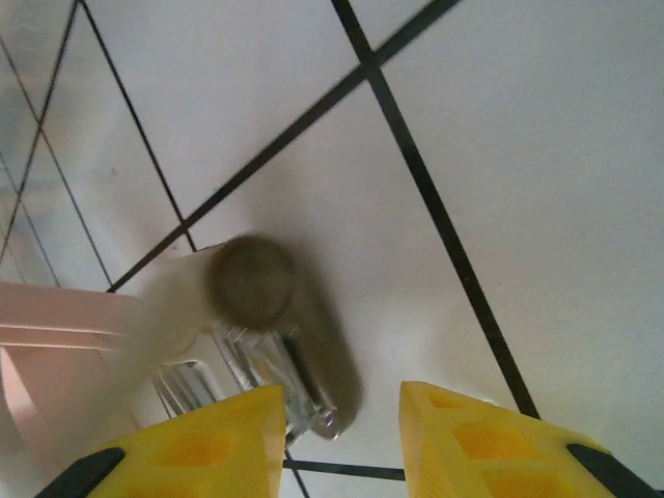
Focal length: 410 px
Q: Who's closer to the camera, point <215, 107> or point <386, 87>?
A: Point <386, 87>.
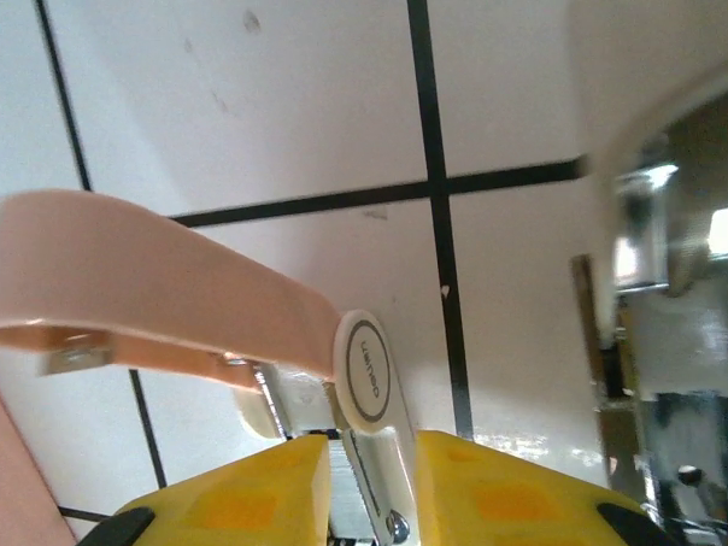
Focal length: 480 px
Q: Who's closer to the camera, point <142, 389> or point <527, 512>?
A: Point <527, 512>.
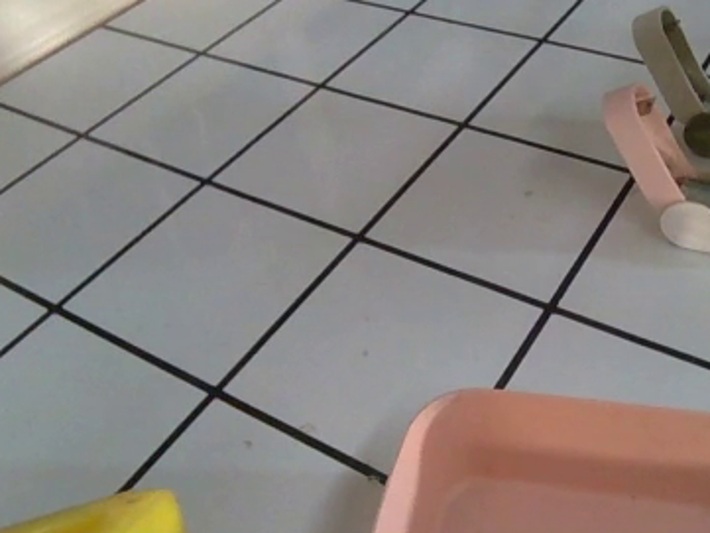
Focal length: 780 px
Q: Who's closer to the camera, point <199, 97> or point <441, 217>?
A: Point <441, 217>.
